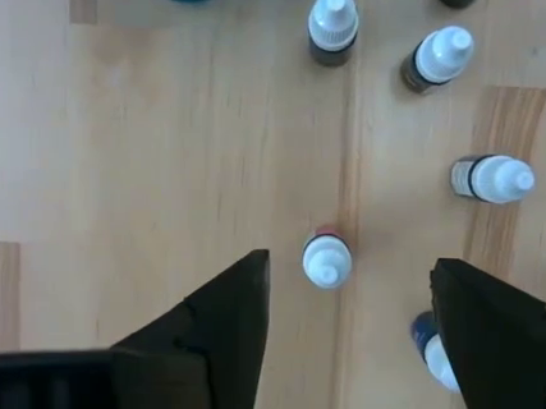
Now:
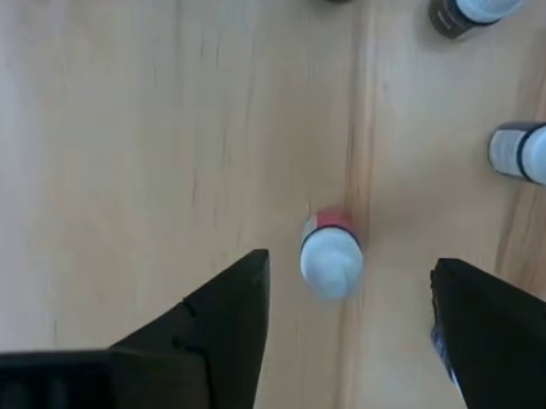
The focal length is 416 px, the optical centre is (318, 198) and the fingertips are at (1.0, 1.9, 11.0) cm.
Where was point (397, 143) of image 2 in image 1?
[379, 171]
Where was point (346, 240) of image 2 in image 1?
[339, 242]
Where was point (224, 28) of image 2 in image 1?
[245, 86]
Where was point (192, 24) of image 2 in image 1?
[221, 83]
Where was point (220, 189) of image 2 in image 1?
[238, 210]
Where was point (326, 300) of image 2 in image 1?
[324, 301]
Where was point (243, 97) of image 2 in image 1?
[259, 138]
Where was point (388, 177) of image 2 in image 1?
[372, 197]
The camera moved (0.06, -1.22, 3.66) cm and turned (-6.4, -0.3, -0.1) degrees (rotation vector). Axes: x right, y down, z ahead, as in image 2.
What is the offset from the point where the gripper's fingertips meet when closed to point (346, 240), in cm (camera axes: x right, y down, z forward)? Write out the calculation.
Match in image 1: (339, 242)
Lens distortion: small
Without the rotation = (339, 242) rotated by (6.4, 0.3, 0.1) degrees = (341, 195)
Disparity in y = 195 − 240 = -45 px
Pixels from centre = 195 − 198 = -3 px
Depth = (focal length × move down − pixels from centre × move ahead) / disparity = (416 × (-1.22) − (-3) × 3.66) / (-45) = (-507.52 − (-10.98)) / (-45) = -496.54 / (-45) = 11.0 cm
Right of the camera = (x − centre x) × depth / focal length = (346 − 318) × 11.0 / 416 = 0.7 cm
Down from the camera = (y − centre y) × depth / focal length = (240 − 198) × 11.0 / 416 = 1.1 cm
From the fingertips = (right, down, depth) − fingertips = (0.7, 1.1, 11.0) − (1.0, 1.9, 11.0) = (-0.3, -0.8, 0.0) cm
Is that point where the fingertips would close? yes
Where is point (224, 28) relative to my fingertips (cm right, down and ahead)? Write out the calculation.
Match in image 1: (245, 86)
Lens distortion: small
Without the rotation = (245, 86) rotated by (6.4, 0.3, 0.1) degrees = (245, 34)
Disparity in x = 245 − 224 = 21 px
Pixels from centre = 245 − 318 = -73 px
Depth = (focal length × move right − pixels from centre × move ahead) / disparity = (416 × 0.06 − (-73) × 3.66) / 21 = (24.96 − (-267.18)) / 21 = 292.14 / 21 = 13.9 cm
Right of the camera = (x − centre x) × depth / focal length = (224 − 318) × 13.9 / 416 = -3.1 cm
Down from the camera = (y − centre y) × depth / focal length = (28 − 198) × 13.9 / 416 = -5.7 cm
From the fingertips = (right, down, depth) − fingertips = (-3.1, -5.7, 13.9) − (1.0, 1.9, 11.0) = (-4.1, -7.6, 2.9) cm
Is that point where the fingertips would close? no
